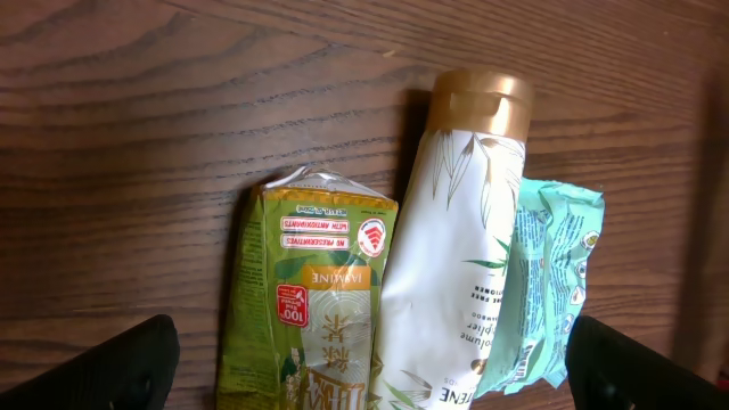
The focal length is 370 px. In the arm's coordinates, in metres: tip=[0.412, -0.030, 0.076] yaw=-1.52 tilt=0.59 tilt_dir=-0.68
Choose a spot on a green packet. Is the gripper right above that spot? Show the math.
Green packet: at (317, 218)
Going straight down, the gripper lands at: (317, 297)
Offset right in the picture ≈ -0.001 m
Offset up in the picture ≈ 0.028 m
Picture right, in the arm's axes = (cos(yaw), sin(yaw)) = (cos(-1.52), sin(-1.52)) = (0.051, -0.999)
Picture up, in the arm's axes = (-sin(yaw), cos(yaw)) = (0.999, 0.051)
Move = offset right · picture right + offset up · picture up = -0.001 · (0.051, -0.999) + 0.028 · (0.999, 0.051) = (0.028, 0.002) m
New position = tip + move = (0.412, -0.030) + (0.028, 0.002) = (0.440, -0.028) m
Distance to move = √(0.028² + 0.002²) = 0.028 m
Lined up (within 0.02 m)? 0.028 ≥ 0.02, so no
